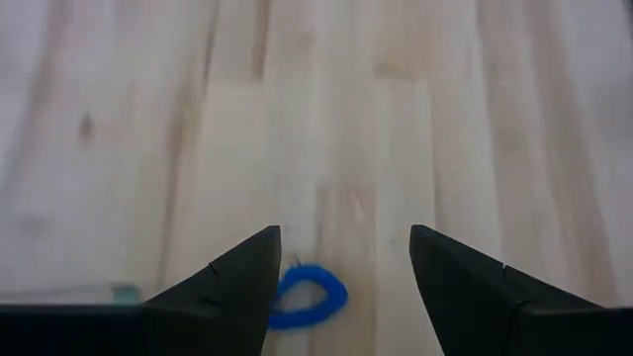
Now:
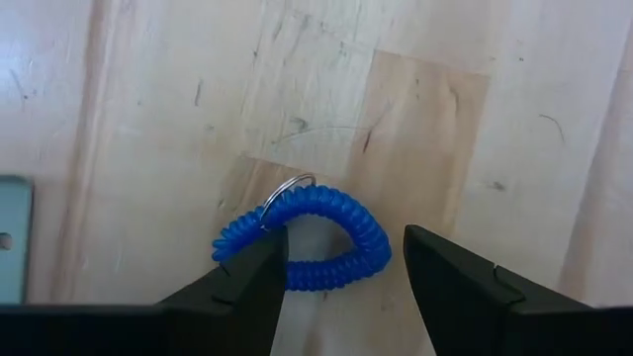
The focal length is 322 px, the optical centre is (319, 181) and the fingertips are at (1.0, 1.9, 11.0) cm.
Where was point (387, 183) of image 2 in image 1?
[336, 250]
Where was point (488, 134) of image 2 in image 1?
[381, 217]
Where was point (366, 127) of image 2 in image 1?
[319, 223]
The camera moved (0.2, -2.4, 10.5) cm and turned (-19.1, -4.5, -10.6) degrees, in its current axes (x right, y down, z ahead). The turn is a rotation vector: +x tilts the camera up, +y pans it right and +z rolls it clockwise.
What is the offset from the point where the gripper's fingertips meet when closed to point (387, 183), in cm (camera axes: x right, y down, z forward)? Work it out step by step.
In image 1: (336, 250)
Lens distortion: small
With the camera's turn undone = (336, 250) rotated by (19.1, 4.5, 10.6) degrees = (358, 146)
Disparity in y = 146 - 183 = -37 px
Pixels from centre = 146 - 181 = -35 px
Depth = (focal length * move down - pixels from centre * move ahead) / disparity = (322 * (-2.4) - (-35) * 10.5) / (-37) = (-772.8 - (-367.5)) / (-37) = -405.3 / (-37) = 11.0 cm
Right of the camera = (x - centre x) * depth / focal length = (387 - 319) * 11.0 / 322 = 2.3 cm
Down from the camera = (y - centre y) * depth / focal length = (183 - 181) * 11.0 / 322 = 0.1 cm
Offset = (right, down, depth) - fingertips = (2.3, 0.1, 11.0) - (1.0, 1.9, 11.0) = (1.3, -1.8, 0.0) cm
Between the fingers? maybe
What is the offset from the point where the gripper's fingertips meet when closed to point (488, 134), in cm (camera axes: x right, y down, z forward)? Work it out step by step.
In image 1: (381, 217)
Lens distortion: small
With the camera's turn undone = (381, 217) rotated by (19.1, 4.5, 10.6) degrees = (411, 122)
Disparity in x = 411 - 488 = -77 px
Pixels from centre = 411 - 319 = 92 px
Depth = (focal length * move right - pixels from centre * move ahead) / disparity = (322 * 0.2 - 92 * 10.5) / (-77) = (64.4 - 966) / (-77) = -901.6 / (-77) = 11.7 cm
Right of the camera = (x - centre x) * depth / focal length = (488 - 319) * 11.7 / 322 = 6.1 cm
Down from the camera = (y - centre y) * depth / focal length = (134 - 181) * 11.7 / 322 = -1.7 cm
Offset = (right, down, depth) - fingertips = (6.1, -1.7, 11.7) - (1.0, 1.9, 11.0) = (5.1, -3.6, 0.7) cm
Between the fingers? no
